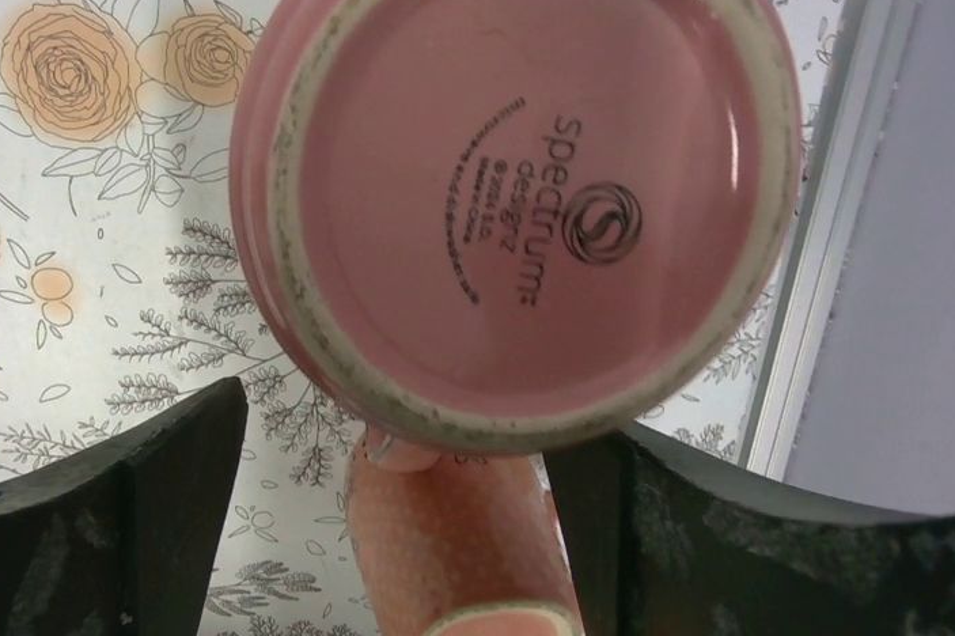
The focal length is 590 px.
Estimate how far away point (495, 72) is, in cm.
7.8
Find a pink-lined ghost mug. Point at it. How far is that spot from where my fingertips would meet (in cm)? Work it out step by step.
Where the fingertips would meet: at (389, 389), depth ≈ 14.9 cm
Pink-lined ghost mug: at (516, 146), depth ≈ 8.1 cm
Ahead = object depth − fingertip depth = 8.1 − 14.9 = -6.8 cm
Right of the fingertips ≈ 1.8 cm
Down from the fingertips ≈ -4.2 cm
Straight-line distance = √(ahead² + right² + down²) = √((-6.8)² + 1.8² + (-4.2)²) = 8.2 cm
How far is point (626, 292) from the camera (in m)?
0.088
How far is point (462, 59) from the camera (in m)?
0.076
